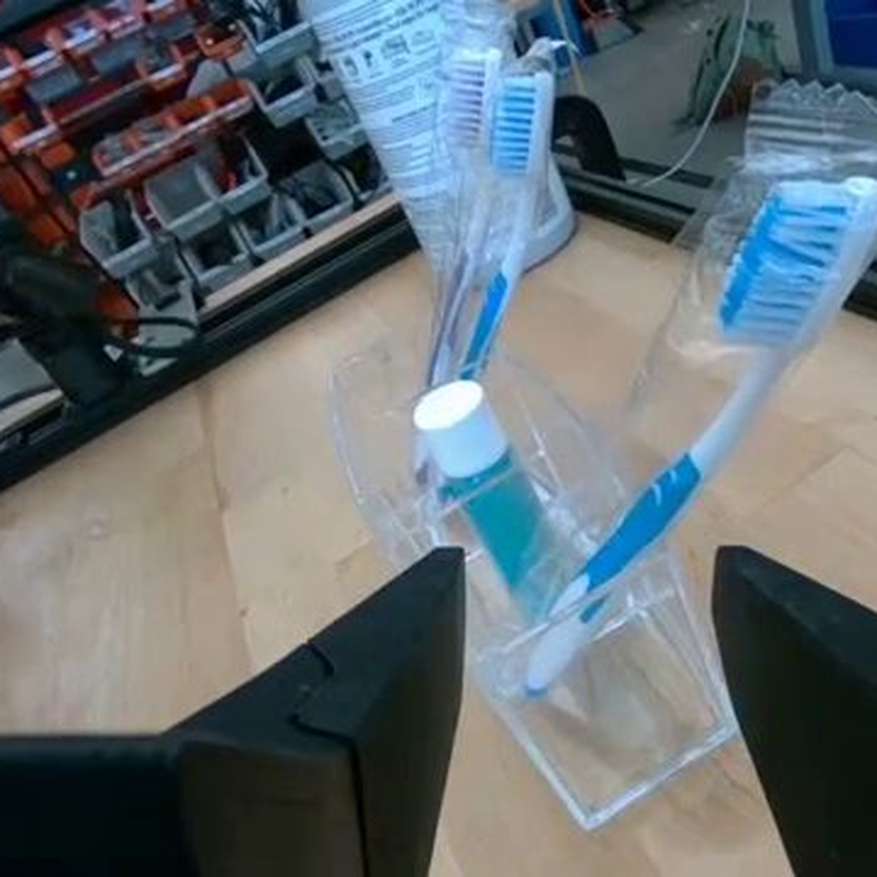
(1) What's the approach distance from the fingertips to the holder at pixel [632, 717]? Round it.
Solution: About 10cm
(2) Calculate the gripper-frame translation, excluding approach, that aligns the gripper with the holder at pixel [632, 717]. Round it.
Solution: Right: 3cm, down: 11cm
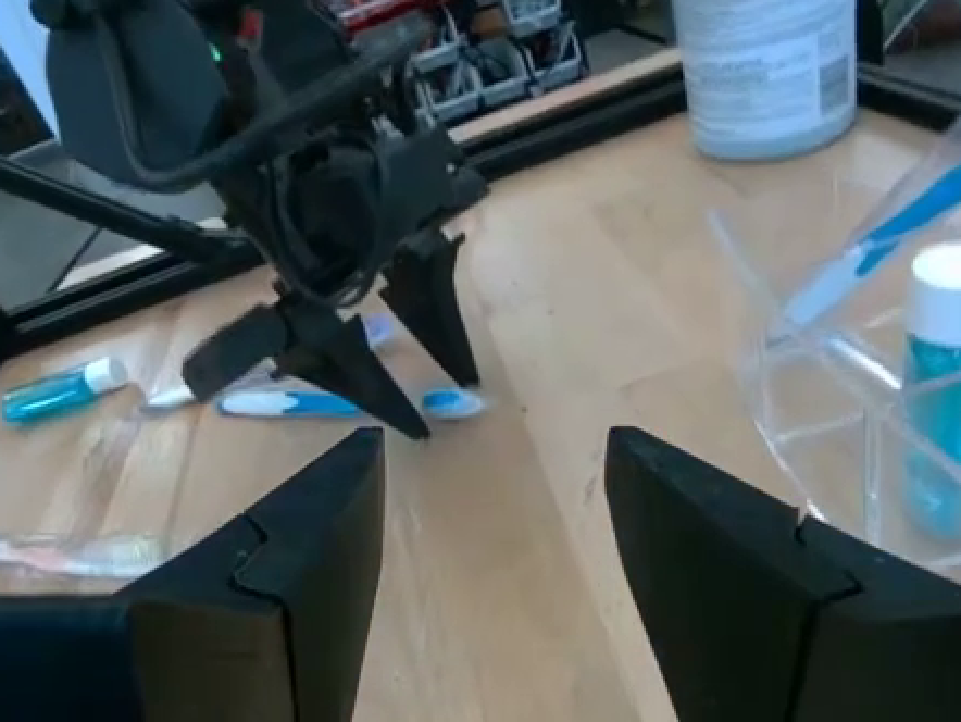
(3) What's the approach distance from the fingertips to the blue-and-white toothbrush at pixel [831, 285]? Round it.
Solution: About 14cm
